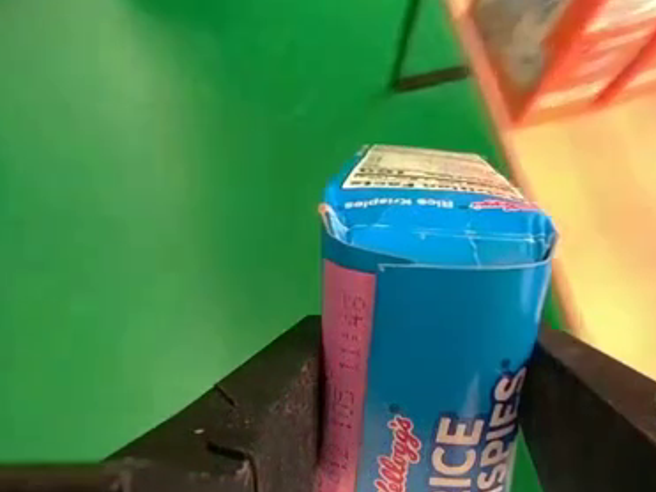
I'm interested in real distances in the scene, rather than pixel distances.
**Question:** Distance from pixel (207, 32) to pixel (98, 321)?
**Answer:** 23.3 cm

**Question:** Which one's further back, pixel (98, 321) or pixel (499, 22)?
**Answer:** Pixel (98, 321)

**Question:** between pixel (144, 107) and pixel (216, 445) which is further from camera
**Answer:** Pixel (144, 107)

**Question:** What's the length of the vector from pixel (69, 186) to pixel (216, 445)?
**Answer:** 40.2 cm

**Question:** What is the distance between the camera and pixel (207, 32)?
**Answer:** 46.1 cm

